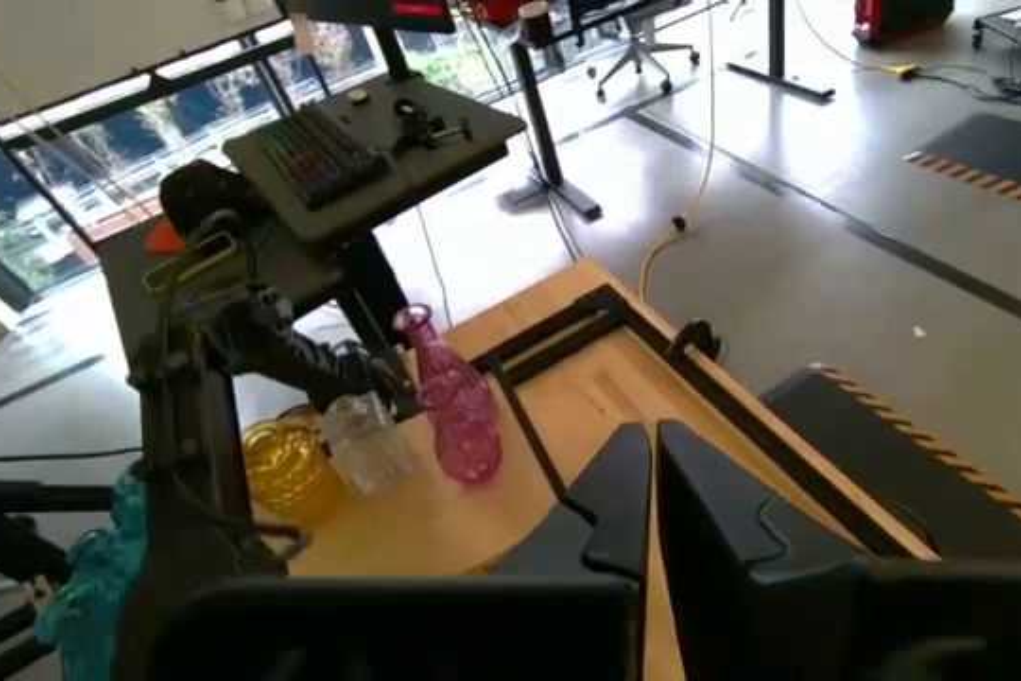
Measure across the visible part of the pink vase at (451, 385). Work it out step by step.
Actual span ≈ 16.1 cm
Edges: (426, 306), (482, 479)
Span in pixels = sqrt((482 - 426)^2 + (479 - 306)^2) = 182 px
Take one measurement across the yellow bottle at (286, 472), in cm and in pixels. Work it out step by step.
Actual span ≈ 10.4 cm
Edges: (257, 425), (317, 521)
Span in pixels = sqrt((317 - 257)^2 + (521 - 425)^2) = 113 px
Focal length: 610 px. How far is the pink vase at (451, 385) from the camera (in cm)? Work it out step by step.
Distance from the camera = focal length * actual span / span in pixels = 610 * 16.1 / 182 = 54.0 cm
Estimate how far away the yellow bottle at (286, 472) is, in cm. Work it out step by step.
Distance from the camera = focal length * actual span / span in pixels = 610 * 10.4 / 113 = 56.1 cm
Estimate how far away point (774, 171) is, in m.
2.726
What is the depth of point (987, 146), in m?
2.517
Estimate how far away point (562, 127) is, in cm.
349.4
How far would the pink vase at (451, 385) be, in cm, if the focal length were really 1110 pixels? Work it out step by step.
Distance from the camera = focal length * actual span / span in pixels = 1110 * 16.1 / 182 = 98.2 cm
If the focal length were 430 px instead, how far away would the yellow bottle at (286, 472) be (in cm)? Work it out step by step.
Distance from the camera = focal length * actual span / span in pixels = 430 * 10.4 / 113 = 39.6 cm
